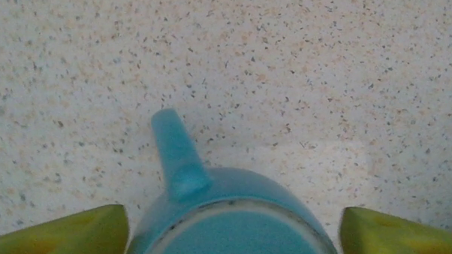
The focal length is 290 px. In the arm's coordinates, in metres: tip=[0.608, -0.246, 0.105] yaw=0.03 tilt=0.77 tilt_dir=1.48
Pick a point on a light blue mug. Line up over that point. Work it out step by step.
Light blue mug: pixel (226, 231)
Spot straight below the gripper: (232, 222)
Gap right in the picture ≈ -0.004 m
Gap up in the picture ≈ -0.001 m
Picture right, in the arm's axes = (cos(yaw), sin(yaw)) = (cos(0.03), sin(0.03)) = (1.000, 0.030)
Picture up, in the arm's axes = (-sin(yaw), cos(yaw)) = (-0.030, 1.000)
Move = gap right × picture right + gap up × picture up = -0.004 × (1.000, 0.030) + (-0.001) × (-0.030, 1.000) = (-0.004, -0.001) m
Target = tip + move = (0.608, -0.246) + (-0.004, -0.001) = (0.604, -0.247) m
Length of the move = √((-0.004)² + (-0.001)²) = 0.004 m
Lined up before the move (within 0.02 m)? 0.004 < 0.02, so yes
